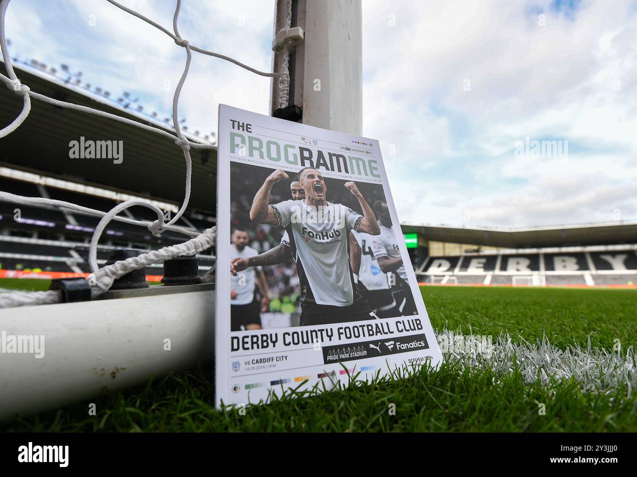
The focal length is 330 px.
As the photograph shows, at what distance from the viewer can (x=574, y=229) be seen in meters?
18.4

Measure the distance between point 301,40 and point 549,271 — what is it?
79.3 ft

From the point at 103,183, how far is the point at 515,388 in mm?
19258

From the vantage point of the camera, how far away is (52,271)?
13.6 metres

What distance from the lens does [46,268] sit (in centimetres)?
1360

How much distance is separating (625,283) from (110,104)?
25207 millimetres

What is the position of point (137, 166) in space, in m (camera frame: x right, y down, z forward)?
(-7.50, -2.99, 13.44)

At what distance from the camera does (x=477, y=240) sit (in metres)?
23.0

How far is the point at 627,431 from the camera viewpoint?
0.52 meters

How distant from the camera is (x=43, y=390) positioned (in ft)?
1.80

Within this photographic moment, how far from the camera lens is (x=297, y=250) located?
840 mm

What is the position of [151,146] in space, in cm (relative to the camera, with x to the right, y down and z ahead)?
(-603, -330, 1170)

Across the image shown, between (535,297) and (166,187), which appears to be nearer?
(535,297)

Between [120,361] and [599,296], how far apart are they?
27.3 ft

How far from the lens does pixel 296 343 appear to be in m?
0.73

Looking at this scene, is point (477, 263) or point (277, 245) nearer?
point (277, 245)

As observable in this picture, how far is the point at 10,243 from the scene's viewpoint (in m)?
13.3

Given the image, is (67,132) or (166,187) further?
(166,187)

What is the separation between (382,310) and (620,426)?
0.49 meters

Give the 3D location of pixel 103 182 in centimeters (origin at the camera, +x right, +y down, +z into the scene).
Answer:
(-1063, -275, 1603)
